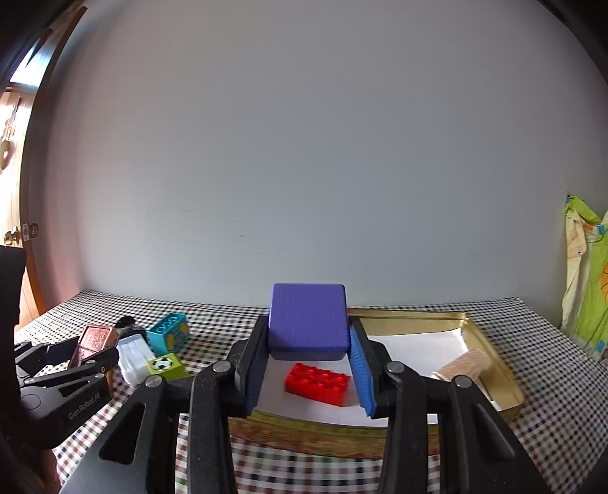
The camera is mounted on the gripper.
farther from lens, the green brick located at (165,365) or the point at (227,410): the green brick located at (165,365)
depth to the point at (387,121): 32.9 cm
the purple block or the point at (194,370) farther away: the point at (194,370)
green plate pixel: not in the image
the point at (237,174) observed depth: 36.9 cm
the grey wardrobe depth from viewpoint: can't see any grey wardrobe
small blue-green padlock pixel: small blue-green padlock not visible
